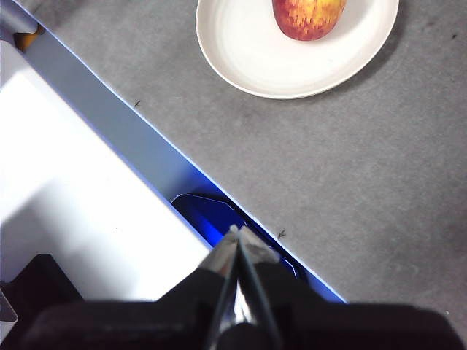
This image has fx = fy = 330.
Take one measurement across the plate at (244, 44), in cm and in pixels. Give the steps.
True size ~ 17.4 cm
Edges: (201, 49), (379, 49)
Size in the image = 379 - 201 = 178 px
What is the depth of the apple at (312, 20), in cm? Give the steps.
True size ~ 5.7 cm
Edges: (276, 20), (337, 20)
Size in the image = 337 - 276 = 61 px
Depth = focal length * true size / size in the image = 330 * 5.7 / 61 = 30.8 cm
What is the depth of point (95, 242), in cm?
35.8
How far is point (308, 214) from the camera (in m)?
0.31
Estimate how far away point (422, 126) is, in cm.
30.2
